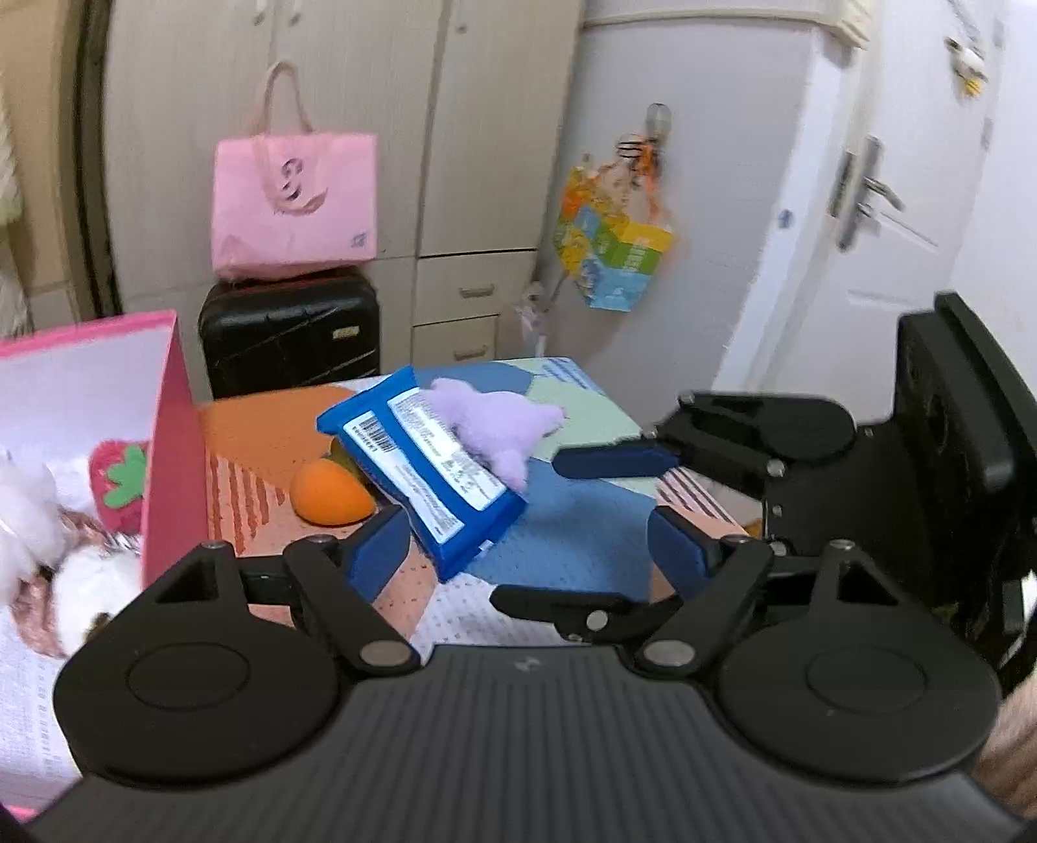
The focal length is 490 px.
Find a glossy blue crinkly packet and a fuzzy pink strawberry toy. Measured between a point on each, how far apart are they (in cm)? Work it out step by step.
Glossy blue crinkly packet: pixel (459, 508), depth ≈ 28.5 cm
Fuzzy pink strawberry toy: pixel (116, 463), depth ≈ 19.9 cm
Offset across the image ≈ 19.2 cm
Depth offset = 28.5 - 19.9 = 8.6 cm
Straight-line distance = √(offset across the image² + depth offset²) = √(19.2² + 8.6²) = 21.0 cm
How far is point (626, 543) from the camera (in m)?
0.313
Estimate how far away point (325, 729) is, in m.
0.041
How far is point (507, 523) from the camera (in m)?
0.301
